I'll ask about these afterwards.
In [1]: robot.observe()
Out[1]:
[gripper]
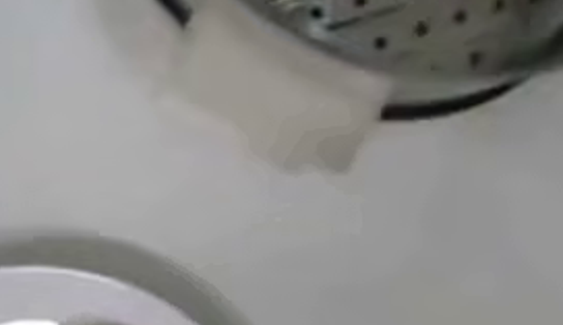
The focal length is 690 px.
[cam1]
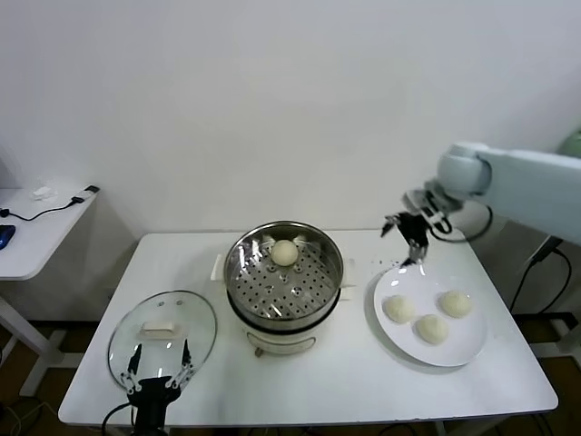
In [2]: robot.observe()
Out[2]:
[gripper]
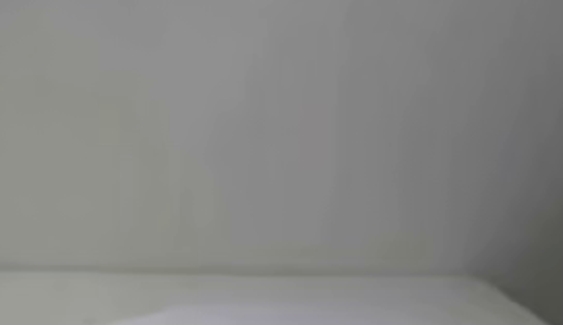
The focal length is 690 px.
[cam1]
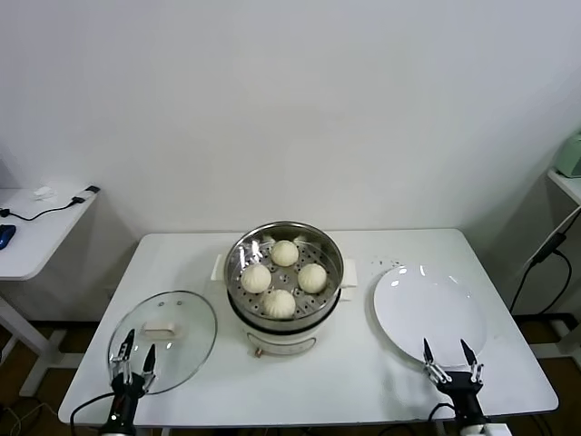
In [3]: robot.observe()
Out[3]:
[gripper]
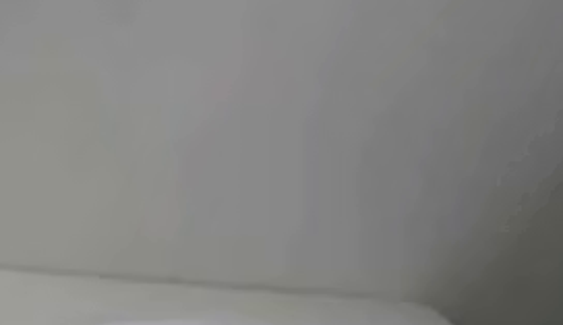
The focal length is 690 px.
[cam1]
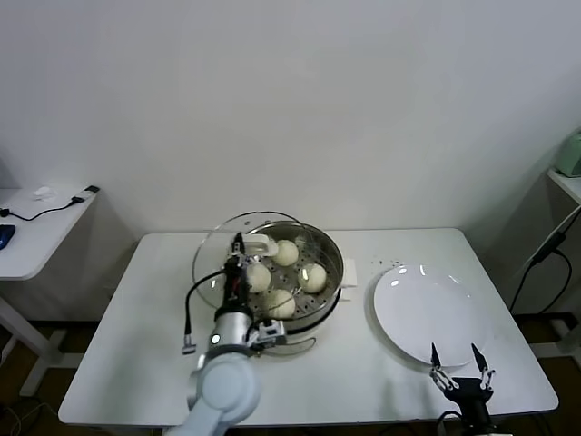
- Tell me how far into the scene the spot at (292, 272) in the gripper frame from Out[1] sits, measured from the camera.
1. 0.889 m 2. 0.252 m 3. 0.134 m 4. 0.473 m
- 4
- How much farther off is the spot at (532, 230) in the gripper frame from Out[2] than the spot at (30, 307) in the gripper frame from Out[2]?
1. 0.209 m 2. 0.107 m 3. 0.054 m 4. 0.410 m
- 1
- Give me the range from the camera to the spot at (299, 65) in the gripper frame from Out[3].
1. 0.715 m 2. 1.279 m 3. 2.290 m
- 1
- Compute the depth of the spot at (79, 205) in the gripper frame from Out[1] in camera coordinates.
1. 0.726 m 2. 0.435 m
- 2
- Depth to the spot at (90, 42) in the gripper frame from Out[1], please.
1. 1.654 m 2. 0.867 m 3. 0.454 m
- 3
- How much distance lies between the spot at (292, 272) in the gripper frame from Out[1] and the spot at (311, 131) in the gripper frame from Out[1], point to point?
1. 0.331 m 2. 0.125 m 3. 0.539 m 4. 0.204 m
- 4
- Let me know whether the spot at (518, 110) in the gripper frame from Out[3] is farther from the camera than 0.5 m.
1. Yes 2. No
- 1
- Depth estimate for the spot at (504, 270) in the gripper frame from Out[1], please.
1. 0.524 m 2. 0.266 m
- 1
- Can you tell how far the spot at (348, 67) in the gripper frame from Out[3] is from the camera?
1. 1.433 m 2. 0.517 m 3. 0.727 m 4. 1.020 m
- 3
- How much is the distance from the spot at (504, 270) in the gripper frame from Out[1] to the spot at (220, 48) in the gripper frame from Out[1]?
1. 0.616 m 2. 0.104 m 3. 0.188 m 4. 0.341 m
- 4
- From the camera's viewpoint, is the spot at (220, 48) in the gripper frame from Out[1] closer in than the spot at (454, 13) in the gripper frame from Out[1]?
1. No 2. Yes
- 2
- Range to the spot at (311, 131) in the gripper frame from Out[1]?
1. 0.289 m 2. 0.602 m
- 1
